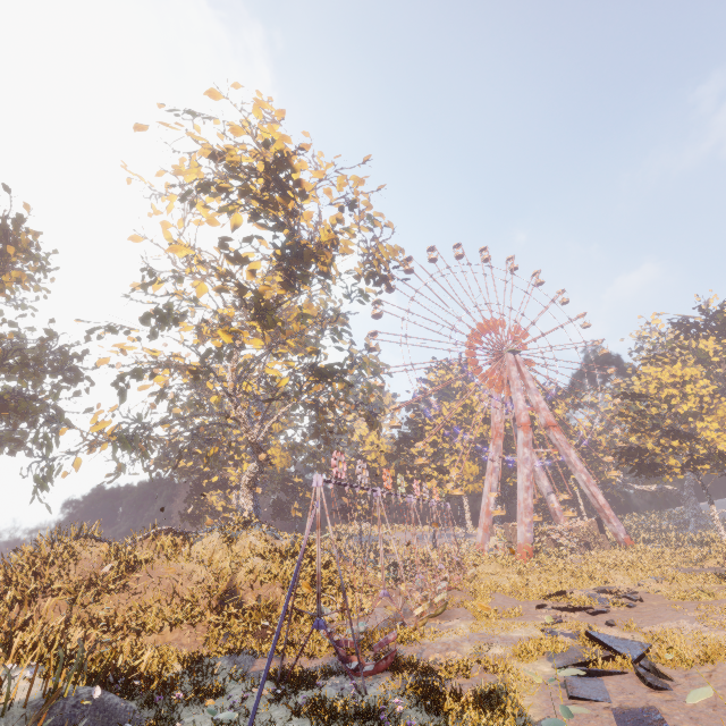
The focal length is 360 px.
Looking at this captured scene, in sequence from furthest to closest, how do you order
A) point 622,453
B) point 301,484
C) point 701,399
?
point 301,484, point 701,399, point 622,453

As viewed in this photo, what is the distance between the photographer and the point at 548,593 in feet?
75.5

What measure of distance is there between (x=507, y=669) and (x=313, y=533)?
70.9 m

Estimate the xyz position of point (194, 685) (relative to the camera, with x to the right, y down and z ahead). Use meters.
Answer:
(-5.07, 9.71, 10.92)

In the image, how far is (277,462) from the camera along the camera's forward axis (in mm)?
54719

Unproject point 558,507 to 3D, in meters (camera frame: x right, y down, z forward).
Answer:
(27.39, 20.25, 50.81)

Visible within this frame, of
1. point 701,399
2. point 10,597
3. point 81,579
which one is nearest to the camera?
point 10,597

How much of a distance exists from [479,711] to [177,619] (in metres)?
14.6

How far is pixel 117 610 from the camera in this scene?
1778 centimetres

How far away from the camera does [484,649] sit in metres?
13.5

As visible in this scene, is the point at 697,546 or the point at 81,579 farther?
the point at 697,546

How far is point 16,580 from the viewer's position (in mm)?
17281

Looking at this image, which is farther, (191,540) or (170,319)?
(191,540)

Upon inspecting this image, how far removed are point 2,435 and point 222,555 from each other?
2724cm

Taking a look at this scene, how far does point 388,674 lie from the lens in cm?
1207

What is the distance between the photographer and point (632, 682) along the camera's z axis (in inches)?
396

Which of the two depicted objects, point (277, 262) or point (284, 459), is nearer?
point (277, 262)

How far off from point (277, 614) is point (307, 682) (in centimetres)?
760

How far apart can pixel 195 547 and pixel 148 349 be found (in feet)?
39.9

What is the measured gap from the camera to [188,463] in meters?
54.7

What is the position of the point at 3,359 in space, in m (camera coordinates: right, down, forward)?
(-31.09, -0.34, 31.44)

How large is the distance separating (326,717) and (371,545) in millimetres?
53337

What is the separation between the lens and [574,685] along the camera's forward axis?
989 centimetres
